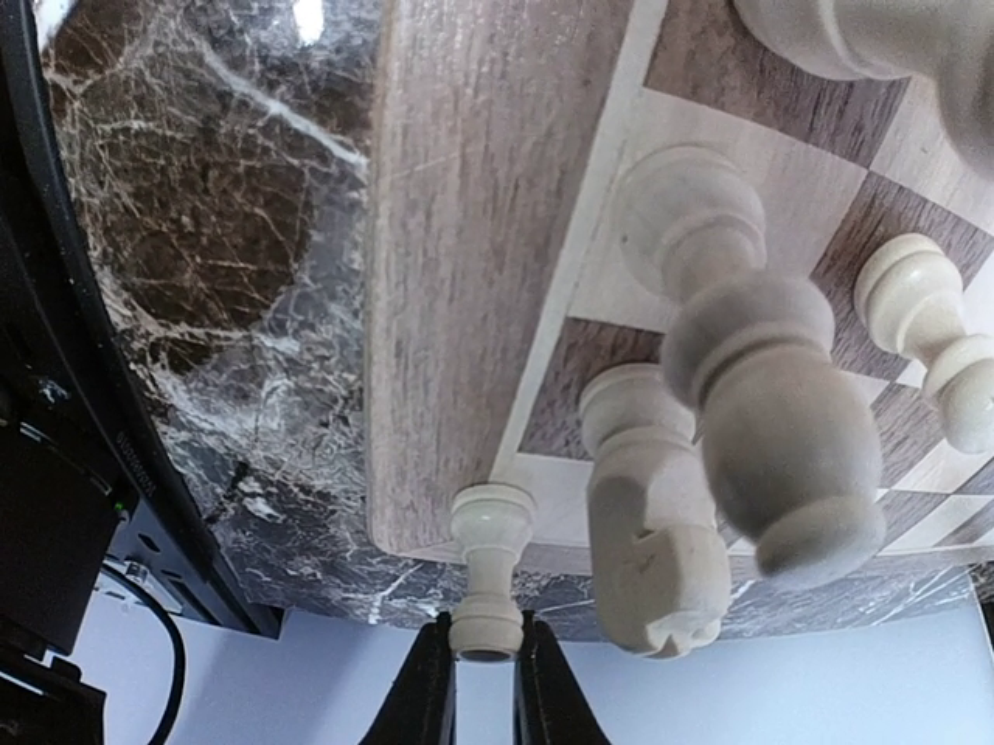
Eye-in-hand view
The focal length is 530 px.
> Distance from the end of the fingers to the cream-white rook located at x=792, y=443, please. (in millimetres) Roughly is fine. Write numbers in words.
eighty-three millimetres
